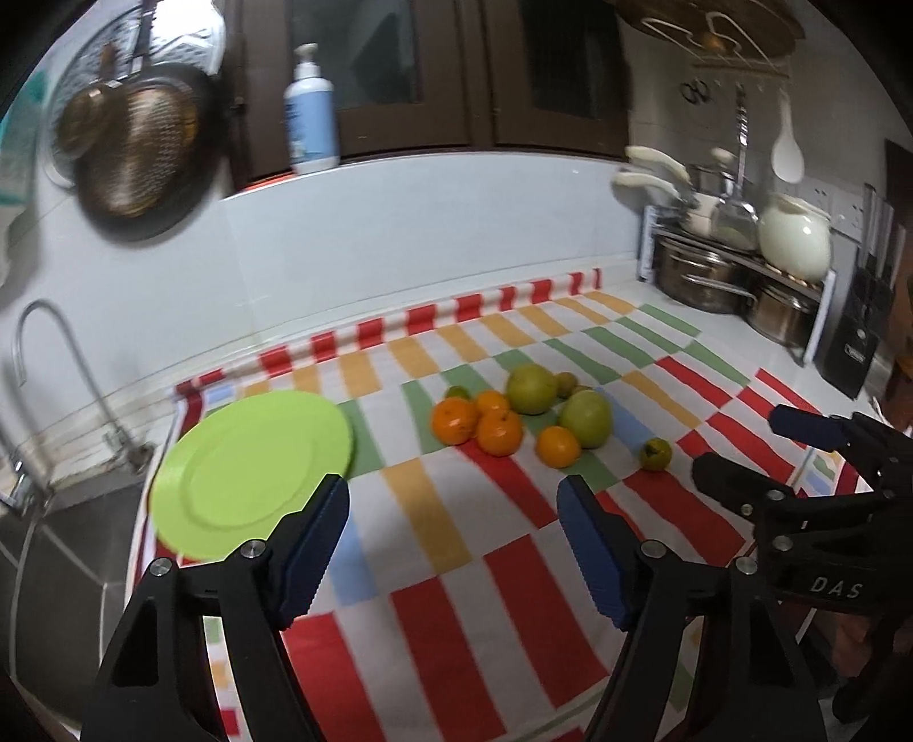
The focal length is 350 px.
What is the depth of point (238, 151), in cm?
32.6
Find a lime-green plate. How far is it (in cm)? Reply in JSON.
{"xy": [251, 462], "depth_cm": 29.6}
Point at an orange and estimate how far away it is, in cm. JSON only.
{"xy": [556, 447], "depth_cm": 26.7}
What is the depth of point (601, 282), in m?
0.60
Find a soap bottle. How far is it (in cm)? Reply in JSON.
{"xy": [308, 109], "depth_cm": 29.6}
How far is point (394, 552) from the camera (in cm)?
22.4
